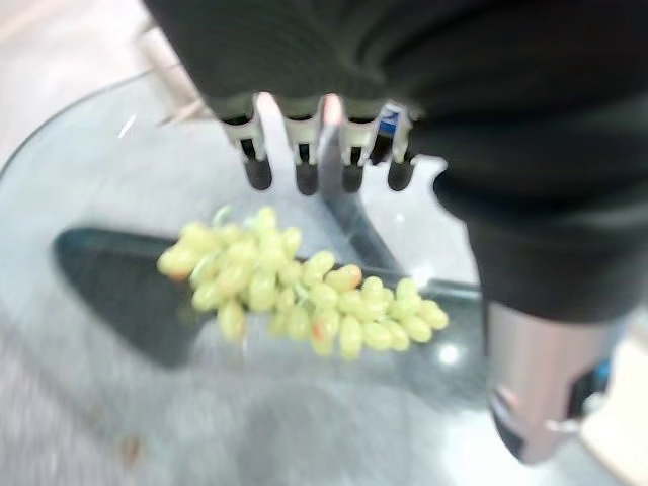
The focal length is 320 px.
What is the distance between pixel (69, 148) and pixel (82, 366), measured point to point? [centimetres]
30.0 centimetres
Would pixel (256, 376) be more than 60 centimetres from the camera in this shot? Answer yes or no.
No
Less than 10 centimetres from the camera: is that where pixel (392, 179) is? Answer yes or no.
No
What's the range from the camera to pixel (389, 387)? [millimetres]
314 millimetres
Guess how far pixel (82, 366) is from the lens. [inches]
11.1 inches
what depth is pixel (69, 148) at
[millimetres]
419 millimetres
